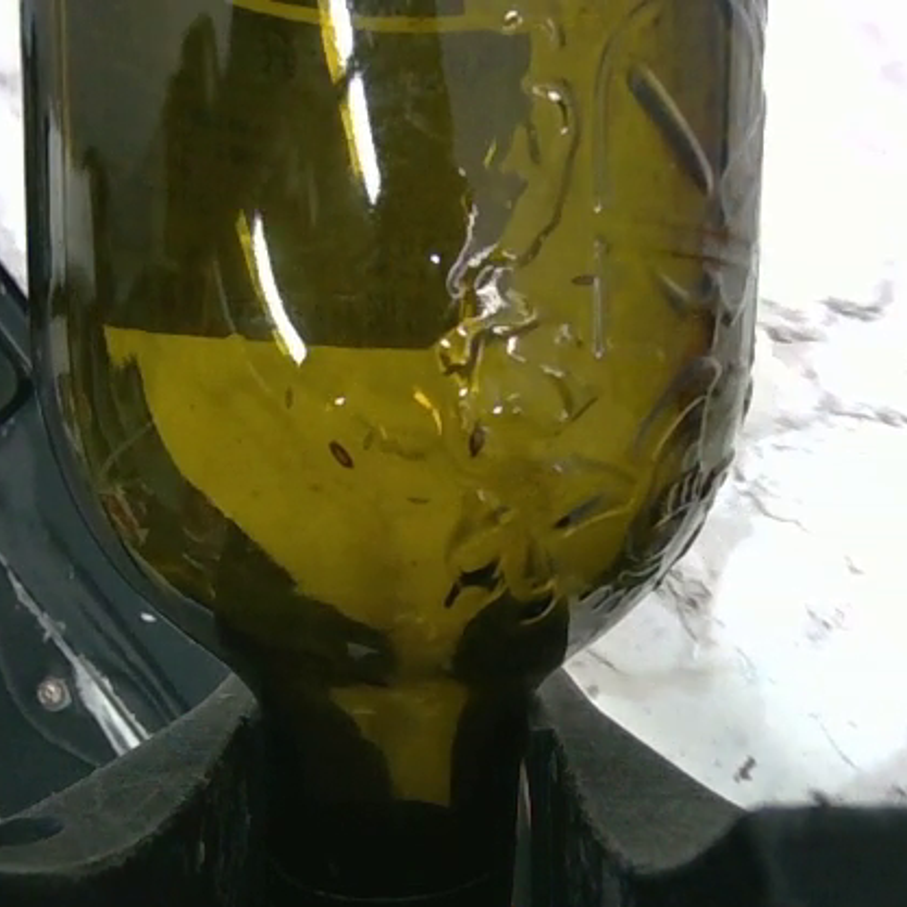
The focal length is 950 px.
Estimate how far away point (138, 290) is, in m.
0.085
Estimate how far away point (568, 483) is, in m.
0.088
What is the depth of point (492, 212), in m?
0.080
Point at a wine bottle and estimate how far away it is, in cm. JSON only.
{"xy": [392, 205], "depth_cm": 7.9}
